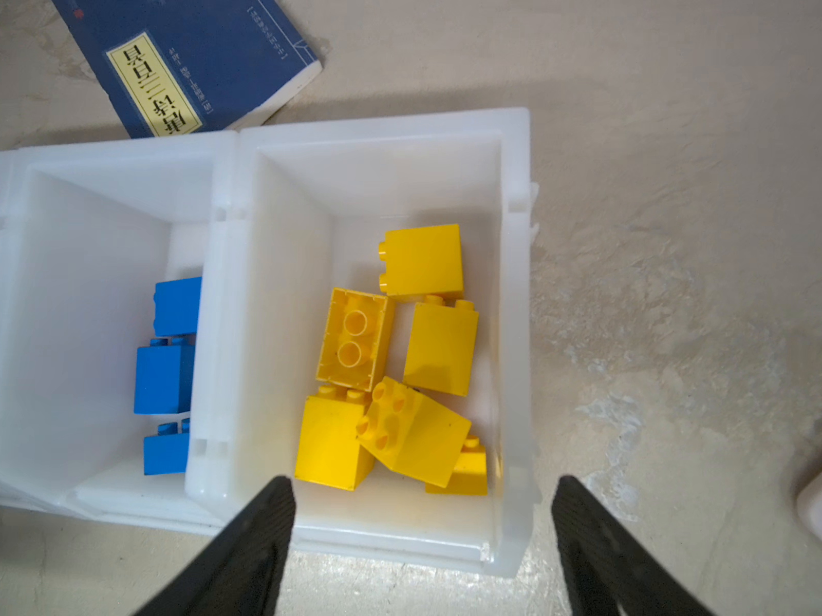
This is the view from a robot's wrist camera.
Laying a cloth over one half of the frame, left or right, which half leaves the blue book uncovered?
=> right
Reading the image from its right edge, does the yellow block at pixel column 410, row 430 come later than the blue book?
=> no
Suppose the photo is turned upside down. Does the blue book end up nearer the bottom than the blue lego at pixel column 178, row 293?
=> yes
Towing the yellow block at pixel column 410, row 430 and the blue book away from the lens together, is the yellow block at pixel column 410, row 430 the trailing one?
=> yes
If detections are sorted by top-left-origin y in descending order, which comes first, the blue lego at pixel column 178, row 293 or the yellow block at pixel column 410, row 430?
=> the yellow block
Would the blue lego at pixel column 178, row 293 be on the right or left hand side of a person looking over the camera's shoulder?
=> left
